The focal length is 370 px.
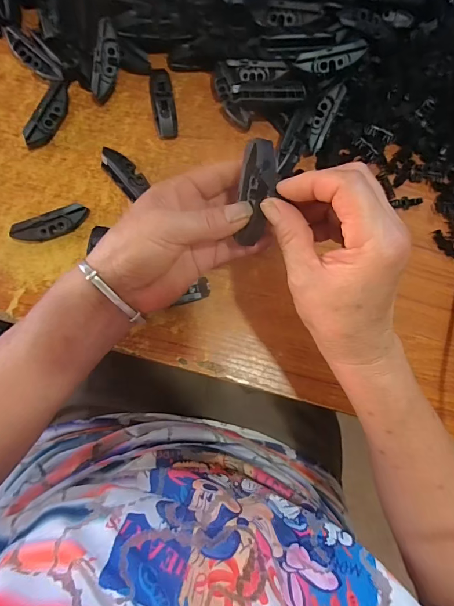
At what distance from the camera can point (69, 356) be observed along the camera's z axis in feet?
0.855

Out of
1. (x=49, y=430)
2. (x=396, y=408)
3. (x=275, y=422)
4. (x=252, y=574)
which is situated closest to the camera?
(x=252, y=574)

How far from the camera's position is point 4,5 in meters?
0.368

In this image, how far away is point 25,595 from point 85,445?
21.9cm

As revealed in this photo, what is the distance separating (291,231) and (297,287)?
36 mm

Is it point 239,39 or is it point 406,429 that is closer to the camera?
point 406,429

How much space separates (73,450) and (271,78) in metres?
0.420

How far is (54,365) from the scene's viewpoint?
257 millimetres

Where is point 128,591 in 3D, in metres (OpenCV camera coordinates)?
(-0.049, 0.142, 0.183)

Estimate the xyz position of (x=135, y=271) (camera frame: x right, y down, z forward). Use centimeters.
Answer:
(-6.0, -2.1, 24.8)

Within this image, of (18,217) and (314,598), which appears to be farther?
(18,217)

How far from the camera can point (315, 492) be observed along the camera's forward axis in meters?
0.405

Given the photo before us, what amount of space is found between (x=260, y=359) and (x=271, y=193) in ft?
0.568

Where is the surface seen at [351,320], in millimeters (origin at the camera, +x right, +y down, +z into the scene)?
(75, 10, 224)

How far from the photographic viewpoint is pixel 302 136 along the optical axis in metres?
0.372

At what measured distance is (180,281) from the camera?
28.2cm

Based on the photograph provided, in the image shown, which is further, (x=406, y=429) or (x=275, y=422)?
(x=275, y=422)

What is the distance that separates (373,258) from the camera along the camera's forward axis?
209 millimetres

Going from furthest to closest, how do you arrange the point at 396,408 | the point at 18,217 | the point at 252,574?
the point at 18,217 → the point at 396,408 → the point at 252,574

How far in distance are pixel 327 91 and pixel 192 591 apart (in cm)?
42.3

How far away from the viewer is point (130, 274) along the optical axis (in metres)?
0.248

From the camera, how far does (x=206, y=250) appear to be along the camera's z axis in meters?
0.298

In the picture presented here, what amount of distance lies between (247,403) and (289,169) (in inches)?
10.84
